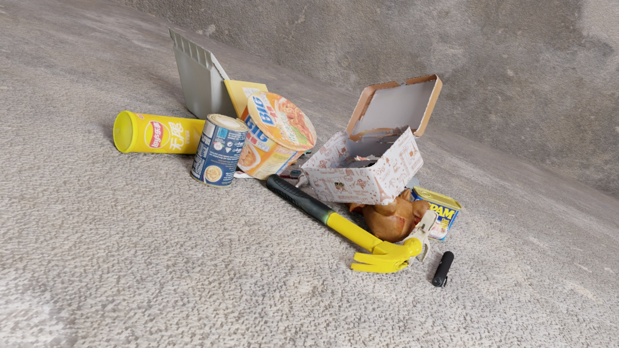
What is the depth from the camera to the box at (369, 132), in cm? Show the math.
Opposite edges: (434, 74), (330, 201)
Actual span parallel to the image plane ~ 30.1 cm
Apparent span = sqrt((434 - 330)**2 + (201 - 74)**2) = 164 px
Focal length ~ 440 px
Distance = focal length * actual span / apparent span = 440 * 30.1 / 164 = 80.8 cm
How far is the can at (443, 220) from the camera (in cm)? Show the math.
Opposite edges: (411, 191), (461, 208)
Actual span parallel to the image plane ~ 10.7 cm
Apparent span = sqrt((461 - 411)**2 + (208 - 191)**2) = 53 px
Distance = focal length * actual span / apparent span = 440 * 10.7 / 53 = 88.8 cm
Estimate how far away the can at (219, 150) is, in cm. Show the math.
Opposite edges: (229, 116), (209, 186)
Actual span parallel to the image plane ~ 12.6 cm
Apparent span = sqrt((229 - 209)**2 + (186 - 116)**2) = 73 px
Distance = focal length * actual span / apparent span = 440 * 12.6 / 73 = 75.9 cm
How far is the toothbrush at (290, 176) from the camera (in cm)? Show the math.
Opposite edges: (234, 174), (300, 174)
Actual span parallel to the image plane ~ 13.3 cm
Apparent span = 300 - 234 = 66 px
Distance = focal length * actual span / apparent span = 440 * 13.3 / 66 = 88.7 cm
